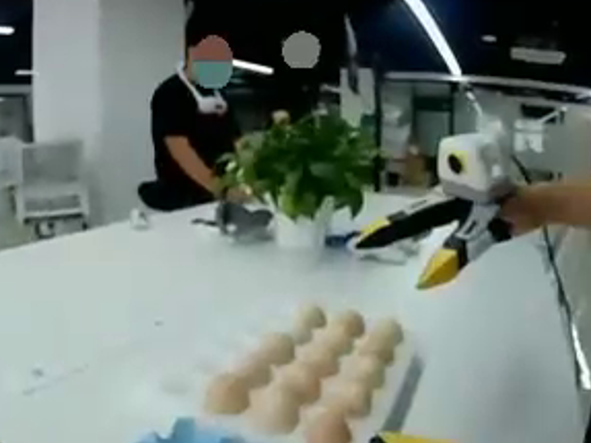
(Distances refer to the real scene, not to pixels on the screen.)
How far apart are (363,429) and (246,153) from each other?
74.6 cm

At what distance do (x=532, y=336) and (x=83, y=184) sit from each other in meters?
2.881

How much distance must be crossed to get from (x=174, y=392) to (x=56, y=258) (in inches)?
24.93

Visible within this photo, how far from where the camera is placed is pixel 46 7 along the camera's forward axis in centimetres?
325.9

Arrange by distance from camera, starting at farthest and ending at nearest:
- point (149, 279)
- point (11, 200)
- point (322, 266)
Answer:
point (11, 200) → point (322, 266) → point (149, 279)

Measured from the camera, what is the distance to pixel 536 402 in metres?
0.437

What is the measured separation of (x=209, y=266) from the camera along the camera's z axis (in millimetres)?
865

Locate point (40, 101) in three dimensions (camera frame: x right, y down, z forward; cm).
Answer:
(-231.7, -116.9, 346.4)

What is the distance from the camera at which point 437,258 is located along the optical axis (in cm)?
40.9

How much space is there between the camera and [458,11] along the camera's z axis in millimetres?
4461

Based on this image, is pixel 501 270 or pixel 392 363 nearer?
pixel 392 363

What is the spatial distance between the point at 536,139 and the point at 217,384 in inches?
245.27

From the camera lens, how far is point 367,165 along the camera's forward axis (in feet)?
3.215

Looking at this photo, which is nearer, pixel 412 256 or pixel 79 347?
pixel 79 347

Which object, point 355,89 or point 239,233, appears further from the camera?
point 355,89

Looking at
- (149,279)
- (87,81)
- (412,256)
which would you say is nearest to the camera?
(149,279)

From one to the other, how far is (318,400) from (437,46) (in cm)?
569.9

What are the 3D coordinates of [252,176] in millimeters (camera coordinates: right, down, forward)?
(-95, -101, 972)

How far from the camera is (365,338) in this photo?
51.2 centimetres

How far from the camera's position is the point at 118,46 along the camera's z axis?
3.134 m

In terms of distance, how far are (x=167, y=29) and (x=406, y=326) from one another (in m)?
3.647

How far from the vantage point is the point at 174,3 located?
3.538 meters

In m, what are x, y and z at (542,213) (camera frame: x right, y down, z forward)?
(0.299, -0.013, 0.460)
